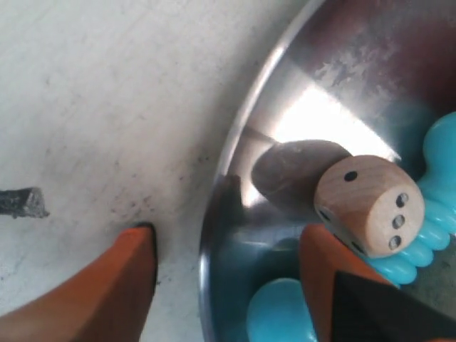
Question: Which way to the die at <368, 201> from the tool tip, left or right?
Answer: The answer is right.

